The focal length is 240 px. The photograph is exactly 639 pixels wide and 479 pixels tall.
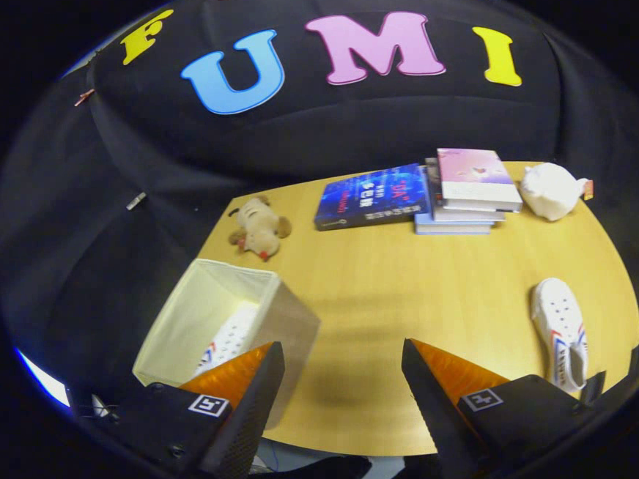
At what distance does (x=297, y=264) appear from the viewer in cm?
53.3

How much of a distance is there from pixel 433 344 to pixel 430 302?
0.281ft

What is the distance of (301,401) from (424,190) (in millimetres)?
524

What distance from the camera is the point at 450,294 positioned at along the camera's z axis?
1.162 feet

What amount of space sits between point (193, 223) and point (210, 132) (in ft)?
1.64

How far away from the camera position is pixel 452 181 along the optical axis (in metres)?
0.43

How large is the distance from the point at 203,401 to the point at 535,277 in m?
0.49

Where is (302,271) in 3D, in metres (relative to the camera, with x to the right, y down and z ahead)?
(-0.038, 0.078, 0.514)

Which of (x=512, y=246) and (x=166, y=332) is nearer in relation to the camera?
(x=166, y=332)

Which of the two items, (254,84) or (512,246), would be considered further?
(254,84)

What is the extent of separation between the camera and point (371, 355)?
327 millimetres

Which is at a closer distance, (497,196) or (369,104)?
(497,196)

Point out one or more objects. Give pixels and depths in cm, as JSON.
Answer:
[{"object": "desk", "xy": [425, 292], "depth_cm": 37.6}, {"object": "box", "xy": [220, 321], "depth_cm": 43.1}]

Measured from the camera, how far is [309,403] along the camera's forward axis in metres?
0.30

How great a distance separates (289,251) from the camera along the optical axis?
1.883ft

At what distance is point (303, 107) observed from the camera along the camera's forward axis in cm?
62.8

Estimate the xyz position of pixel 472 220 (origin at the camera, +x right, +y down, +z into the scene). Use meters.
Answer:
(0.303, -0.047, 0.411)

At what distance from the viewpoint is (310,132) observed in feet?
2.29
